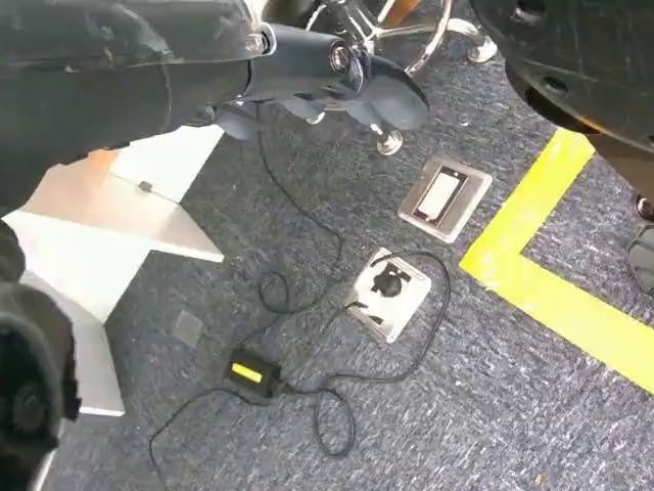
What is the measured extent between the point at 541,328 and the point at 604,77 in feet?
1.671

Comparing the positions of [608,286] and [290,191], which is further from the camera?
[290,191]

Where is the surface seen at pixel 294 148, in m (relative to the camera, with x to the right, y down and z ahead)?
(-0.070, -0.208, 0.942)

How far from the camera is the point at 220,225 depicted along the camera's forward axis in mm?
1004

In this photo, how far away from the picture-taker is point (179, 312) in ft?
3.251

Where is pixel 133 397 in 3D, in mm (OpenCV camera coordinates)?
(-450, 352, 992)

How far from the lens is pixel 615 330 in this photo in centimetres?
52.0

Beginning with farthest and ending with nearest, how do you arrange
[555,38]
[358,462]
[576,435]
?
[358,462] → [576,435] → [555,38]

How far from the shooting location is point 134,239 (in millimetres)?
734

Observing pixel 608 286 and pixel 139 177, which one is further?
pixel 139 177

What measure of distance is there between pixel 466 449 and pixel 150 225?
2.172 feet

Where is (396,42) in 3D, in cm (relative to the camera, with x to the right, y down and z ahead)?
(13.5, -39.5, 85.5)

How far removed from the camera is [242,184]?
1.004 m

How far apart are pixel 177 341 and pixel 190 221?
28.5cm

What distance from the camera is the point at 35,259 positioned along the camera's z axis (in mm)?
962

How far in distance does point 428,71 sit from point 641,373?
57.2 centimetres

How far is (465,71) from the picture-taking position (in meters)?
0.748

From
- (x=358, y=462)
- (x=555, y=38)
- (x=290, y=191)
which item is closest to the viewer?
(x=555, y=38)

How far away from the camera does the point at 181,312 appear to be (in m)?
0.988

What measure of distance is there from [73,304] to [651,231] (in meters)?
1.161

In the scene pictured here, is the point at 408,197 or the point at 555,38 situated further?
the point at 408,197

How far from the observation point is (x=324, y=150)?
2.909 ft

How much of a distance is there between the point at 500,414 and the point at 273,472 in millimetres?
384
